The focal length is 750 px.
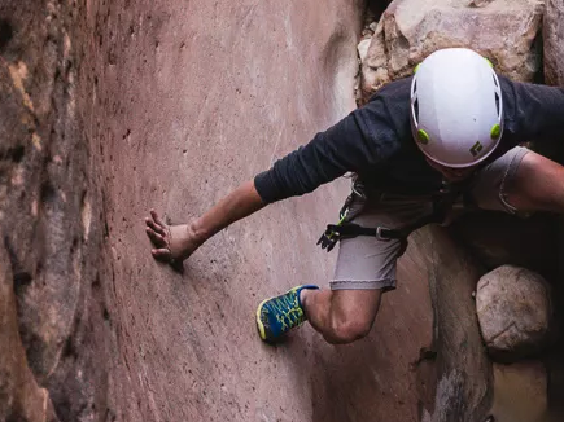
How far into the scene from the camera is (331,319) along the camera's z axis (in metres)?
2.75

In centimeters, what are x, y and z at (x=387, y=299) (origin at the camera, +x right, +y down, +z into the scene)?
(46, 39, 340)

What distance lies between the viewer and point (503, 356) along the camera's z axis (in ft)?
12.9

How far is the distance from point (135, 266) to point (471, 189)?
3.82ft

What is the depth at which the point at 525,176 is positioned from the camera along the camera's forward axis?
101 inches

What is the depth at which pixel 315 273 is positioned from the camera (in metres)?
3.38

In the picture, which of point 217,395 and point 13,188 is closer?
point 13,188

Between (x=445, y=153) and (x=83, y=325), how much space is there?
1.11 meters

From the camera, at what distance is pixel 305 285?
3.08m

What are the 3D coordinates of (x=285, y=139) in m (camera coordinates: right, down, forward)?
(0.02, -0.33, 3.45)

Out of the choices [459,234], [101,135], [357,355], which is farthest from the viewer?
[459,234]

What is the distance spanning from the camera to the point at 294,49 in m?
3.69

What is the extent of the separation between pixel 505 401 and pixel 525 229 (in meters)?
0.87

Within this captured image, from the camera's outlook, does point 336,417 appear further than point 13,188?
Yes

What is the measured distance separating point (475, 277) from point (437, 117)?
212cm

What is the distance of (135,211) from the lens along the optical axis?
2435mm

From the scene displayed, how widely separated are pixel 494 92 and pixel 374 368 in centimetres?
148

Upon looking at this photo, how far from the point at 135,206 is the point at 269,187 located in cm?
45

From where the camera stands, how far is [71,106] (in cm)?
199

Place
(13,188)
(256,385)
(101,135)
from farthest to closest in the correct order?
(256,385) > (101,135) > (13,188)

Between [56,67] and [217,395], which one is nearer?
[56,67]

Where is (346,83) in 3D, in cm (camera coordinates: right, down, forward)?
(37, -73, 422)

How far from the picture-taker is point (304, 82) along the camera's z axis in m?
3.73
